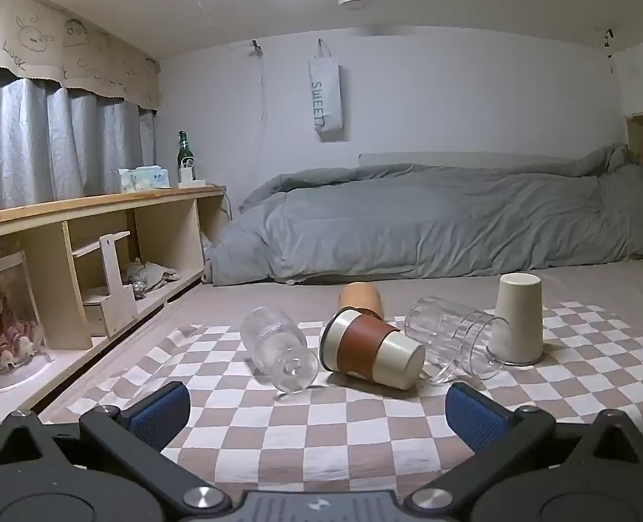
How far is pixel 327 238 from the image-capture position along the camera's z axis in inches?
47.01

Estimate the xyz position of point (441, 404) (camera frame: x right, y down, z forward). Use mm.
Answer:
(127, 148, 373)

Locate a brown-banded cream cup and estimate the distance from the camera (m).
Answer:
[370, 349], 0.411 m

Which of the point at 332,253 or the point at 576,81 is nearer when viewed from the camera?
the point at 332,253

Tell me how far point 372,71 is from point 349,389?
141.7 cm

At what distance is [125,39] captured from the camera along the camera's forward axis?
118.8cm

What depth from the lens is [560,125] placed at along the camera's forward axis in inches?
56.82

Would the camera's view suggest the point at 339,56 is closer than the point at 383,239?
No

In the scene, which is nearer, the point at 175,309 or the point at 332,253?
the point at 175,309

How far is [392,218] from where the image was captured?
48.63 inches

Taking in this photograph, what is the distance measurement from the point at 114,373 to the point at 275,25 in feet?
4.599

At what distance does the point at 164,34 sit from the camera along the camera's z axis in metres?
1.246

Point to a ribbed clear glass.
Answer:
(277, 347)

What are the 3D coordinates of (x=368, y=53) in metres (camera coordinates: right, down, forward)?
(0.197, -0.877, 1.450)

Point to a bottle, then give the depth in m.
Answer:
(186, 152), 1.519 m

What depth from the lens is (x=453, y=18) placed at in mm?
1309

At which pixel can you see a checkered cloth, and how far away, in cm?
(329, 435), 34.2 cm

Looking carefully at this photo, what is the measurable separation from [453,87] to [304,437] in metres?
1.550

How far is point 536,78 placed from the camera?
55.55 inches

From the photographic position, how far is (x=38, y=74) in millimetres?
769

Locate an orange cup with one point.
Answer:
(360, 299)

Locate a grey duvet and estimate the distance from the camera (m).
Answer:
(448, 217), 1.228 m

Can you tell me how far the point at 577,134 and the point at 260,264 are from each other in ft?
4.999
